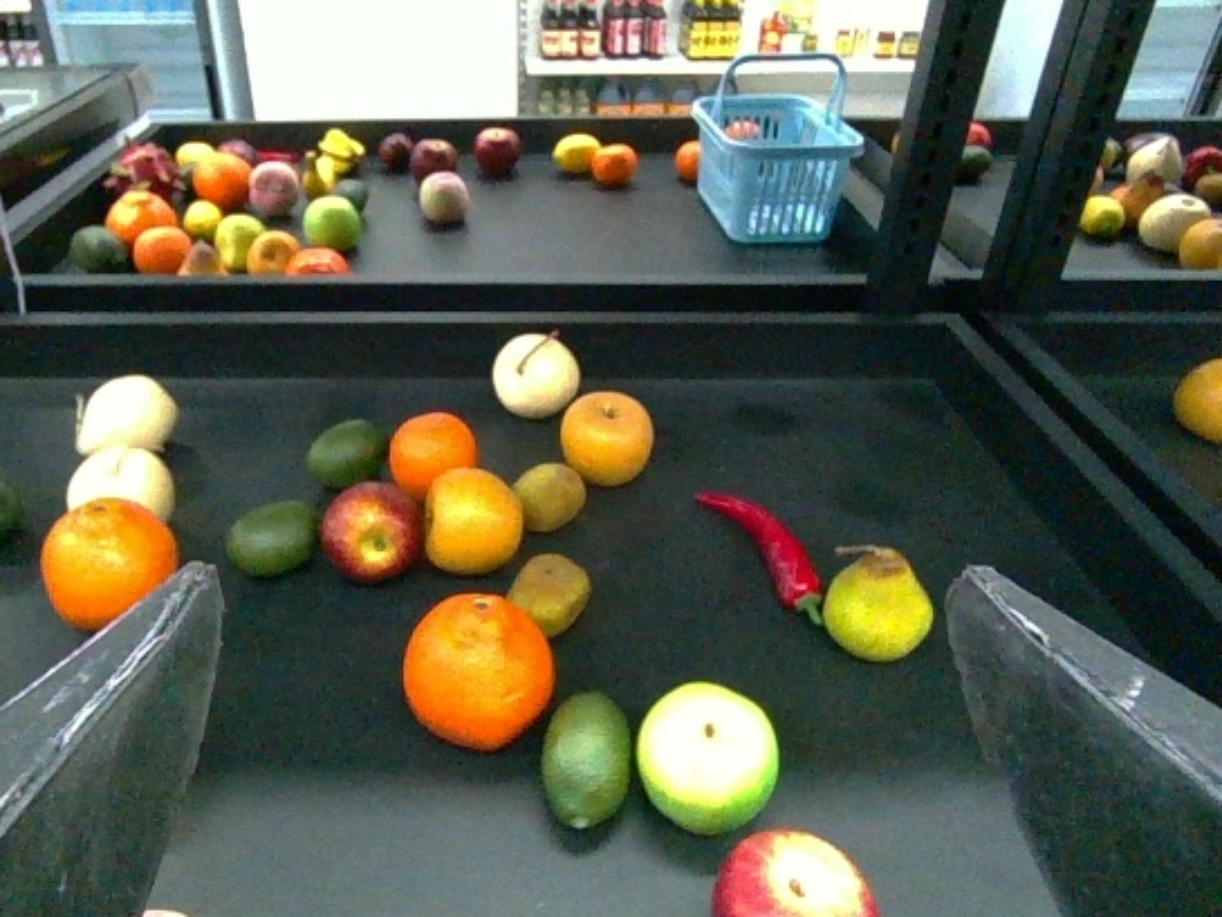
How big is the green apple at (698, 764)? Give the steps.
Physical size ≈ 8.7 cm
Edges: (656, 807), (756, 707)
Size in the image = √((756 − 656)² + (807 − 707)²) = 141 px
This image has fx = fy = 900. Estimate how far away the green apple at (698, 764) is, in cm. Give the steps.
Distance = focal length × physical size / size in the image = 900 × 8.7 / 141 = 55.5 cm
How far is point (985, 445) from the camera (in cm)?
88.9
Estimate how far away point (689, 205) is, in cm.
152.6
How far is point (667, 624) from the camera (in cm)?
68.9
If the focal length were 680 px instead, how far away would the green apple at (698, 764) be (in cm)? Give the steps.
Distance = focal length × physical size / size in the image = 680 × 8.7 / 141 = 42.0 cm
